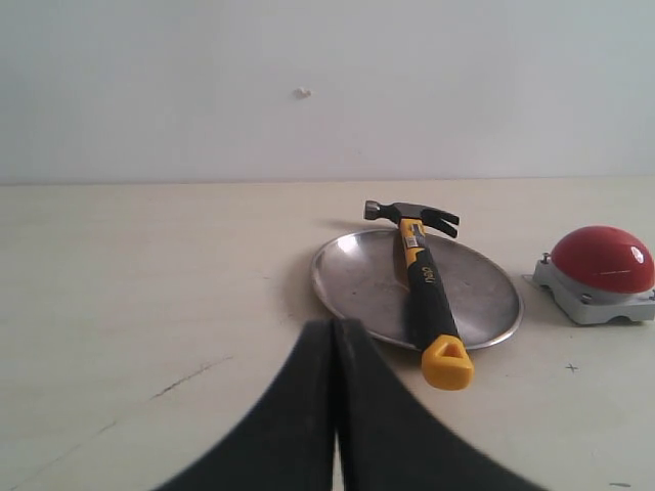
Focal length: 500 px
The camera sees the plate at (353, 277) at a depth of 50 centimeters.
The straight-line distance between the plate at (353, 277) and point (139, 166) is 34 centimeters.
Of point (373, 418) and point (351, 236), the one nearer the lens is point (373, 418).
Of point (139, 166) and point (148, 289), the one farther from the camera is point (139, 166).
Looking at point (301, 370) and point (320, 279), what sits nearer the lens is point (301, 370).
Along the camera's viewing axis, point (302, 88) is 65 centimeters out.
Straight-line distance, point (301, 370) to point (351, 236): 46 centimeters.
